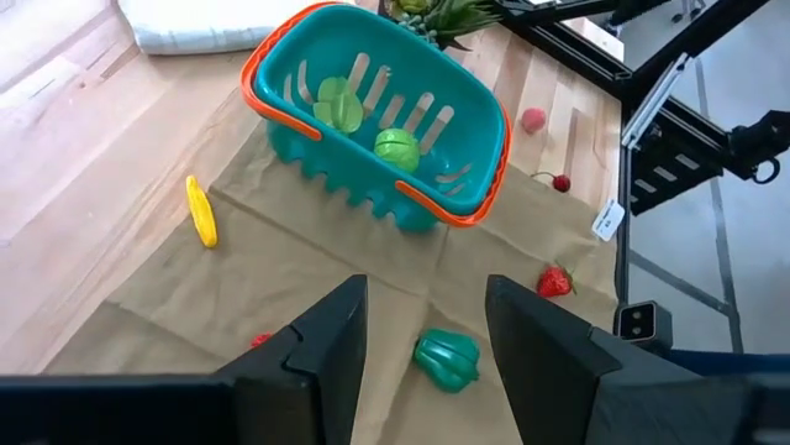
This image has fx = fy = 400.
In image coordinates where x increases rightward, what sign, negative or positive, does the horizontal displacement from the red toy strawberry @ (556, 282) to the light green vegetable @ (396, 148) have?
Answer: negative
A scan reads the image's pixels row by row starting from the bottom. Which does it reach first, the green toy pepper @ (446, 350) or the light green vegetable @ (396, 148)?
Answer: the green toy pepper
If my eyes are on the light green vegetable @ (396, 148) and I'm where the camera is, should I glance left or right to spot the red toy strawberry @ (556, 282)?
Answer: right
